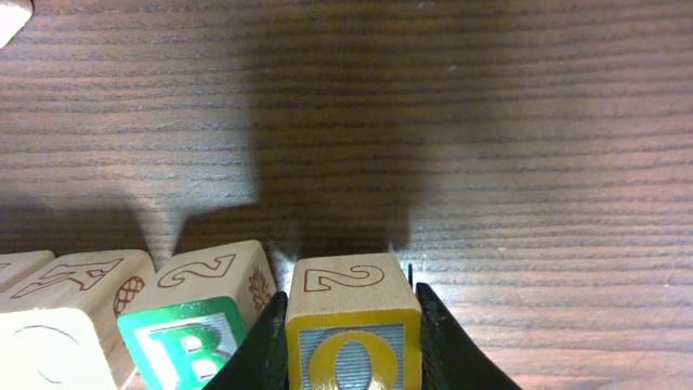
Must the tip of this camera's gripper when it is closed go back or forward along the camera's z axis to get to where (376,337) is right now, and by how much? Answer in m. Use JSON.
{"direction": "back", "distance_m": 0.019}

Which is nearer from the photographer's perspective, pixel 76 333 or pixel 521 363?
pixel 76 333

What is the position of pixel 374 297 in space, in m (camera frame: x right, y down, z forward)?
(0.007, 0.024, 0.080)

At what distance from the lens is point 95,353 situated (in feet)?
0.285

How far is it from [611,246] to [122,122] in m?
0.154

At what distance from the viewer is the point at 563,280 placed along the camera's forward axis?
0.380 ft

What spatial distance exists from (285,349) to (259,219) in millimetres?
41

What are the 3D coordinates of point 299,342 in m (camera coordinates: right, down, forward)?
(-0.009, 0.032, 0.075)

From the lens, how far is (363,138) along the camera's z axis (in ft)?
0.330

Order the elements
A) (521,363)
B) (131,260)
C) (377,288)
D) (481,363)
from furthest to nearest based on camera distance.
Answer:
1. (521,363)
2. (131,260)
3. (377,288)
4. (481,363)

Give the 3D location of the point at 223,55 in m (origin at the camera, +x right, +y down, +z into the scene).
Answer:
(-0.032, -0.037, 0.093)

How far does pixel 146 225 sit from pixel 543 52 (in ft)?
0.411

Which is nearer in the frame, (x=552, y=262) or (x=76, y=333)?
(x=76, y=333)

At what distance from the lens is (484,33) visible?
0.092 meters

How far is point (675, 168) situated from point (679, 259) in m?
0.032

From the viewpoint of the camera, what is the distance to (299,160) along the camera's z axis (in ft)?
0.337

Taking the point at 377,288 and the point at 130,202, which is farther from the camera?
the point at 130,202

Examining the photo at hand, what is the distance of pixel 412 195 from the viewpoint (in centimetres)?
10.6

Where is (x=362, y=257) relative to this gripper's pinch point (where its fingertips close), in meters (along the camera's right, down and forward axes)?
(0.006, -0.017, 0.006)

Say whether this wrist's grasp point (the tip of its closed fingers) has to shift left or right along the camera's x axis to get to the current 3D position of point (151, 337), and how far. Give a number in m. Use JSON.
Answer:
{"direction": "left", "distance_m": 0.047}

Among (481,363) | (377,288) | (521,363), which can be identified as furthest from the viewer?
(521,363)

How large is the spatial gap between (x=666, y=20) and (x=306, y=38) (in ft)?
0.310

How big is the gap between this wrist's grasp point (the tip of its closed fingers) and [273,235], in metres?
0.034

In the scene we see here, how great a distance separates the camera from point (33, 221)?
4.25 inches

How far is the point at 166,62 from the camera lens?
0.308 feet

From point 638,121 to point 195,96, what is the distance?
0.126 meters

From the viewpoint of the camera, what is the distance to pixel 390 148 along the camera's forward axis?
10.2cm
